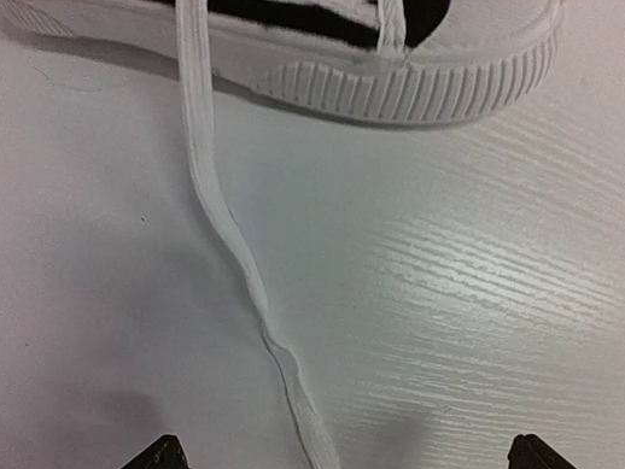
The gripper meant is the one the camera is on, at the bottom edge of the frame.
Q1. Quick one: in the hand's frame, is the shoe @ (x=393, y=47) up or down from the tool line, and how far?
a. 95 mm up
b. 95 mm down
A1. a

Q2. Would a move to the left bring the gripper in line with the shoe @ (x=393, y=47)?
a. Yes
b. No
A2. b

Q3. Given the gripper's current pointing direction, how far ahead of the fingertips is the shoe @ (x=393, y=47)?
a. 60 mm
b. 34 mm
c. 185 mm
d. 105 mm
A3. a

